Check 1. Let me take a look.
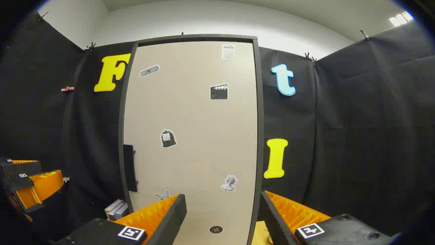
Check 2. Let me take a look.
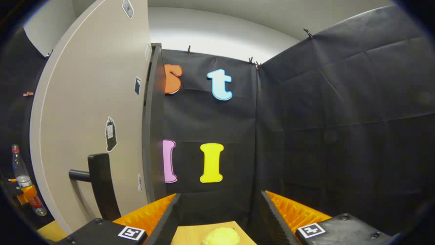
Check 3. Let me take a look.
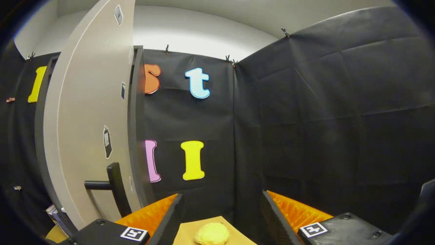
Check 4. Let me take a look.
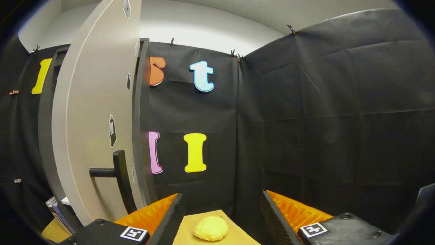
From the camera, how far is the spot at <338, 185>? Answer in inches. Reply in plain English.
About 18.5 inches from the camera.
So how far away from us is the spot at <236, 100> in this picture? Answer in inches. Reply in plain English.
I'd estimate 45.4 inches.
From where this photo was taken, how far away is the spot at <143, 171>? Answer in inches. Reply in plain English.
Looks like 14.6 inches.
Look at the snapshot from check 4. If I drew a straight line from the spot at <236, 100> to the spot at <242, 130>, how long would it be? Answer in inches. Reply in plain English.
Straight line: 10.5 inches.
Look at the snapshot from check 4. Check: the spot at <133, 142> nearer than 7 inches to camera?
no
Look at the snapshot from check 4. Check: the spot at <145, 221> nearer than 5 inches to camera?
yes
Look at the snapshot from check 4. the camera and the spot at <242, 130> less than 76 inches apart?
yes
